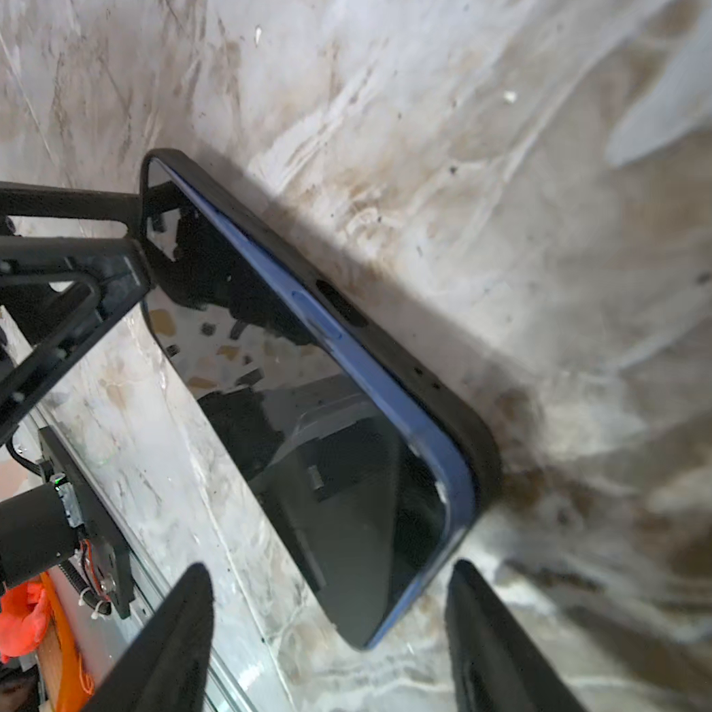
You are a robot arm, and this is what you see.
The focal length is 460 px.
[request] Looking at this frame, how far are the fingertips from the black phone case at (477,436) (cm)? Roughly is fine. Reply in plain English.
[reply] Straight-line range from the fingertips to the black phone case at (477,436): 4 cm.
